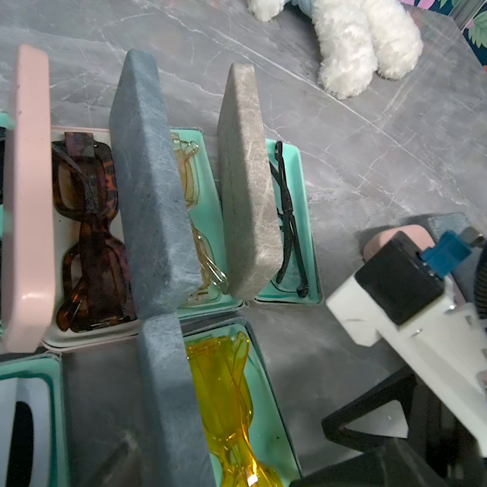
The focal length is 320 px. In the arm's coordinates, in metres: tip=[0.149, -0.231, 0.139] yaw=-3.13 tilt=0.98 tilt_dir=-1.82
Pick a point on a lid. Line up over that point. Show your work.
Lid: pixel (174, 432)
Where the gripper would land: (199, 451)
Error right in the picture ≈ -0.025 m
Error up in the picture ≈ 0.007 m
Picture right, in the arm's axes = (cos(yaw), sin(yaw)) = (cos(-3.13), sin(-3.13)) = (-1.000, -0.012)
Picture up, in the arm's axes = (-sin(yaw), cos(yaw)) = (0.012, -1.000)
Move = error right × picture right + error up × picture up = -0.025 × (-1.000, -0.012) + 0.007 × (0.012, -1.000) = (0.025, -0.007) m
Target = tip + move = (0.149, -0.231) + (0.025, -0.007) = (0.174, -0.238) m
Length of the move = √(0.025² + (-0.007)²) = 0.026 m
Lined up to begin with (within 0.02 m)? 0.026 ≥ 0.02, so no
